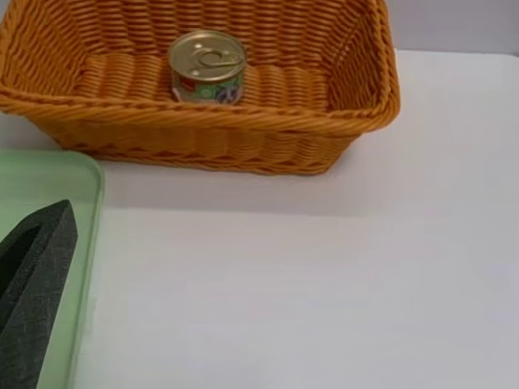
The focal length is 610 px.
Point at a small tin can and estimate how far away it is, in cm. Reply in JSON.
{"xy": [207, 56], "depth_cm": 50.6}
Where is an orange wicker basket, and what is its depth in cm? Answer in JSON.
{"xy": [100, 11], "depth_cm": 54.0}
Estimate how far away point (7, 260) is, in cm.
9.8
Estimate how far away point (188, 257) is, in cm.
44.2
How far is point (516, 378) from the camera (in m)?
0.398
